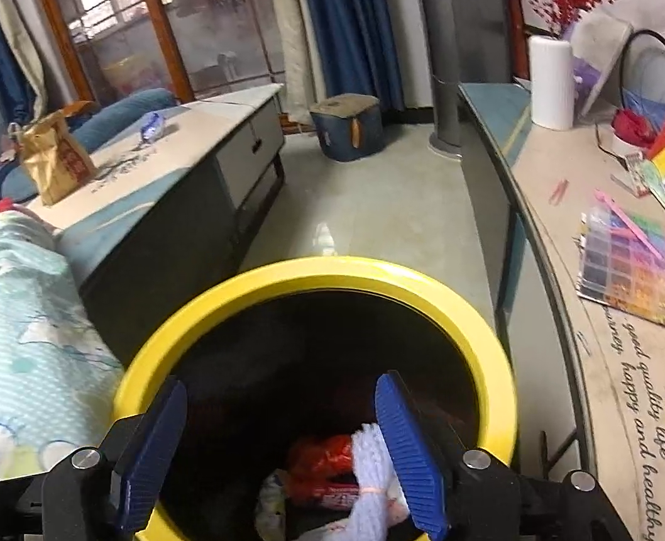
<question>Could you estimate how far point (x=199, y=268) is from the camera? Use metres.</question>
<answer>About 0.958 m.</answer>
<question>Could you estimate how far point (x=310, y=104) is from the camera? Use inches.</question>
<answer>About 73.4 in.</answer>
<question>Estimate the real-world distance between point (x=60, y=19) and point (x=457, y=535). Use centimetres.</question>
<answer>About 317.5 cm.</answer>
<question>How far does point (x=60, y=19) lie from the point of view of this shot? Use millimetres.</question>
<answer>About 1801 mm.</answer>
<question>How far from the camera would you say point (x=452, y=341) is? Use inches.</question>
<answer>About 10.6 in.</answer>
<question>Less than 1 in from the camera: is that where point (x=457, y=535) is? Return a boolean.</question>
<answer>False</answer>
